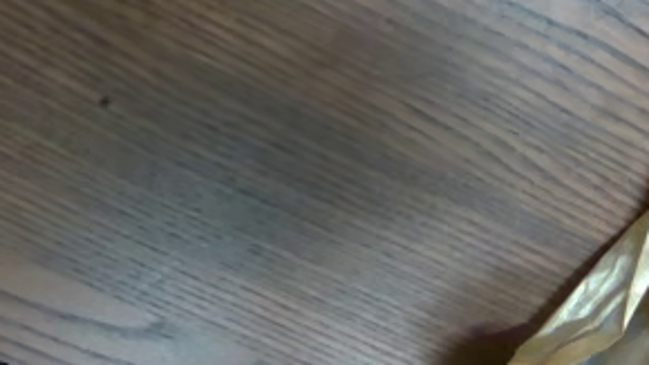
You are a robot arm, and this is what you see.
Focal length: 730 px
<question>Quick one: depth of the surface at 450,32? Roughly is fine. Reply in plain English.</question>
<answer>I'd say 9 inches.</answer>
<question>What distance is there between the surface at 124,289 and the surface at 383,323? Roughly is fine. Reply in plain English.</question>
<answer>Straight line: 4 inches.</answer>
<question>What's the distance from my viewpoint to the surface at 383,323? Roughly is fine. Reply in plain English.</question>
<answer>Around 10 inches.</answer>
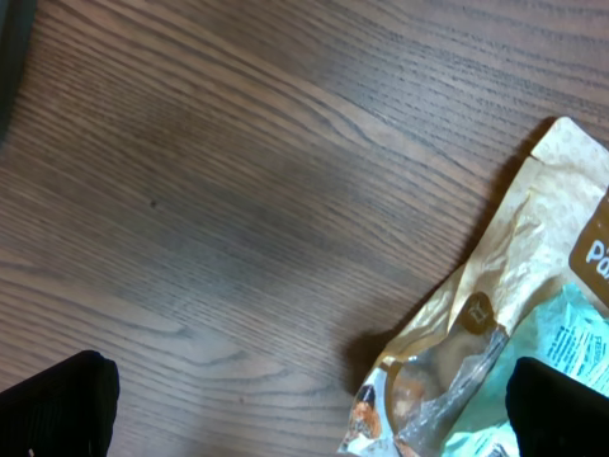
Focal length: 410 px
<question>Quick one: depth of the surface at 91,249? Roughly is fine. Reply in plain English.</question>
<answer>I'd say 9 inches.</answer>
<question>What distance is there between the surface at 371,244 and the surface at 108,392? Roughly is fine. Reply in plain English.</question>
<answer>Straight line: 7 inches.</answer>
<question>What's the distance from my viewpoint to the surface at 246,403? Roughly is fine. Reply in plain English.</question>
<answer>Around 11 inches.</answer>
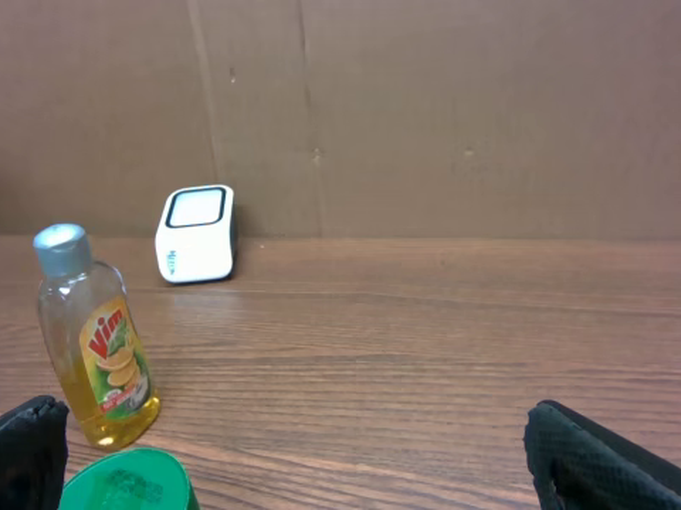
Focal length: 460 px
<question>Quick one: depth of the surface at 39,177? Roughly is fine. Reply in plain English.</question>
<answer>I'd say 28 inches.</answer>
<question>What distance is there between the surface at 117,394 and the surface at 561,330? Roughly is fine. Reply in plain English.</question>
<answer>Straight line: 15 inches.</answer>
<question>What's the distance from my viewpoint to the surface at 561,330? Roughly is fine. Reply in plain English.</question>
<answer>Around 17 inches.</answer>
